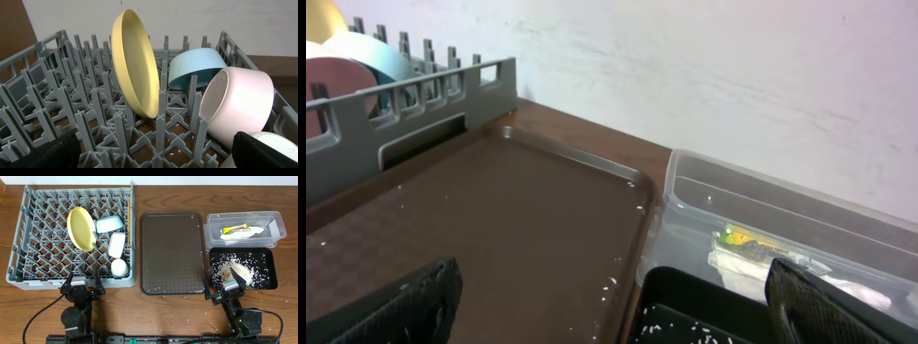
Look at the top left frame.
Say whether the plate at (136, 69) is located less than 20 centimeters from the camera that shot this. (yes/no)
no
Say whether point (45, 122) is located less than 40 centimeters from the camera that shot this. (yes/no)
yes
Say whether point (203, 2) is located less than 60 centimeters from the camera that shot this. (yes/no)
yes
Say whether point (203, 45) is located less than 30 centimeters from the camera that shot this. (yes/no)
no
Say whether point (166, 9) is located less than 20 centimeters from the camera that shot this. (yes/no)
no
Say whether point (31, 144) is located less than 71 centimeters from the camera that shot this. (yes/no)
yes
